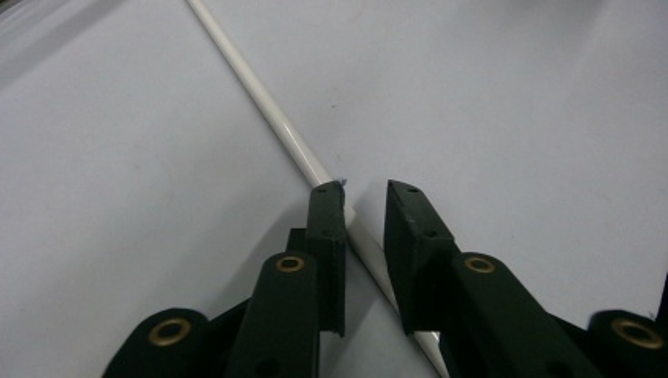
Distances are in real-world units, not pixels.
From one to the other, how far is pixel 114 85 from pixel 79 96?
1.3cm

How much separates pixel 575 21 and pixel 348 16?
0.107m

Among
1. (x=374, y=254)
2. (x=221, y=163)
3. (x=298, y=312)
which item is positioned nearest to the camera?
(x=298, y=312)

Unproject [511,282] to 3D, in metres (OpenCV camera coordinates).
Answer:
(0.033, 0.018, 0.064)

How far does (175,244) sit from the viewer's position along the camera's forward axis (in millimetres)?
110

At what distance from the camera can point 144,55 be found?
0.451ft

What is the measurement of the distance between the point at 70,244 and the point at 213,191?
0.154ft

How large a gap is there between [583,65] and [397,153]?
9.8 centimetres

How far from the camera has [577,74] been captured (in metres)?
0.147

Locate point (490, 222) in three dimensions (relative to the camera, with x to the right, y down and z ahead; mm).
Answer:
(55, 12, 119)

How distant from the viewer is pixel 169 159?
0.397 ft

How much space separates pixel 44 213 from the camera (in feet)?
0.365

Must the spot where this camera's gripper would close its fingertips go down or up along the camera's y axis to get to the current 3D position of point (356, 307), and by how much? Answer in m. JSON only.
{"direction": "down", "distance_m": 0.030}

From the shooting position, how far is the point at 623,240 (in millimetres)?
120

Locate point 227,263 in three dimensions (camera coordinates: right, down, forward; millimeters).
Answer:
(-34, 24, 109)

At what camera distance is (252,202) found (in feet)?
0.384

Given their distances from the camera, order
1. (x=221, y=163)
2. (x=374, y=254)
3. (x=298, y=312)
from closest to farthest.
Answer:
(x=298, y=312), (x=374, y=254), (x=221, y=163)

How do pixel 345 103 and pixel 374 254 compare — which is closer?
pixel 374 254

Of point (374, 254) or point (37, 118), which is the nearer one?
point (374, 254)

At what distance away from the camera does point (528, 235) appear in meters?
0.118

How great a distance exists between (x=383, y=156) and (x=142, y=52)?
4.18 inches

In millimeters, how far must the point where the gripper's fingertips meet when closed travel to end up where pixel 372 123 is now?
38

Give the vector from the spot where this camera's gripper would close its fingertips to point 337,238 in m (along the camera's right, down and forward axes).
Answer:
(-0.009, 0.003, -0.041)

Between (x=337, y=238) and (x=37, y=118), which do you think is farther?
(x=37, y=118)

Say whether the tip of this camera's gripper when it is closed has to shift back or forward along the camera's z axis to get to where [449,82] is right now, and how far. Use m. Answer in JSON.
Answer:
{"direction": "forward", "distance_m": 0.028}

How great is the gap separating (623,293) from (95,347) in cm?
16.6

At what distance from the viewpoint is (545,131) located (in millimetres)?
135
